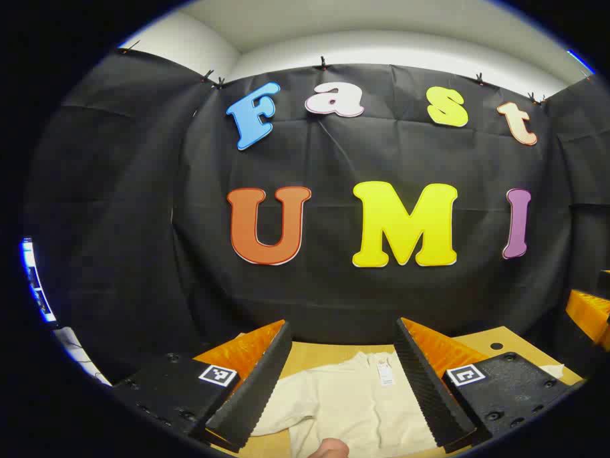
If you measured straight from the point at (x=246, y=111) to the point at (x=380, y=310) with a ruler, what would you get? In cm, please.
About 100.9 cm.

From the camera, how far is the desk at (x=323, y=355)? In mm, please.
About 599 mm.

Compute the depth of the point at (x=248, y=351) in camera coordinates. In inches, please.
About 4.0 in.

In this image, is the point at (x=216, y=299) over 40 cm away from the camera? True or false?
True.

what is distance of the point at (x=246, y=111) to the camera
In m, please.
About 0.753 m.

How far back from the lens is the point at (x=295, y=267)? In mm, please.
About 700 mm.

